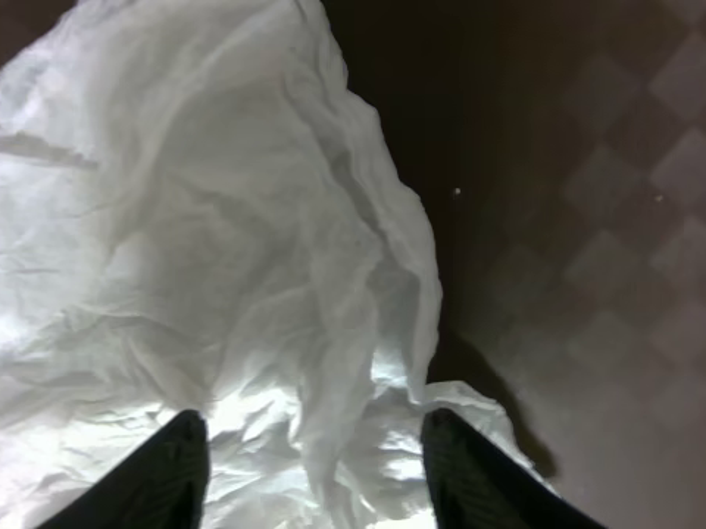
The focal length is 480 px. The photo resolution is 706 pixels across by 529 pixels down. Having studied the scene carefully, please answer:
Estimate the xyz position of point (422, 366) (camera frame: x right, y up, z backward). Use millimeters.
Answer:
(14, -21, -99)

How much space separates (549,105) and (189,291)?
0.267ft

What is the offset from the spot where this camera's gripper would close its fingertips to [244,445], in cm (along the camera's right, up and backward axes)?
(-1.3, -0.4, -0.4)

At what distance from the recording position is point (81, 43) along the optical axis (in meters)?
0.081

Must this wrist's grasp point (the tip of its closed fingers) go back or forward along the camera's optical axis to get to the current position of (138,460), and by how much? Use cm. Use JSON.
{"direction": "back", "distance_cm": 2.7}

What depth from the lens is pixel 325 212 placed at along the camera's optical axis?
0.092 metres

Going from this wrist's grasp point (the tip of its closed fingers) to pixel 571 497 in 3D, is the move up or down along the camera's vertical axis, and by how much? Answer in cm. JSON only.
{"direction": "down", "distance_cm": 2.4}

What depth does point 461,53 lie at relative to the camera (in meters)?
0.096

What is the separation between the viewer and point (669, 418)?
0.118m

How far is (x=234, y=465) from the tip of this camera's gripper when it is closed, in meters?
0.019

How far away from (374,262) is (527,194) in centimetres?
3.6

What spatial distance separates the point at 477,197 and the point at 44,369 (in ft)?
0.316

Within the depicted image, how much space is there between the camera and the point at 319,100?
0.088 m

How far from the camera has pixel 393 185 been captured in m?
0.095

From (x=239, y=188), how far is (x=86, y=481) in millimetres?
72

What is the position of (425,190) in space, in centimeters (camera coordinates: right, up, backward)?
(1.5, 1.6, -10.3)

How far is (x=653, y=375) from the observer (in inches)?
4.52

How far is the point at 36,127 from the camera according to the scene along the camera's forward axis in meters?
0.083

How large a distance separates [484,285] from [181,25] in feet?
0.263

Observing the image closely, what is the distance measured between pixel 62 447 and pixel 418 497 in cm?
7.6

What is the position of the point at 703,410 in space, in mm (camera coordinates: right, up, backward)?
(81, -34, -117)

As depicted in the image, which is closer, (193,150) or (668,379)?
(193,150)

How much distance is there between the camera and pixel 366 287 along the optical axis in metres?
0.095

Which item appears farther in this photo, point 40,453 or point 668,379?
point 668,379
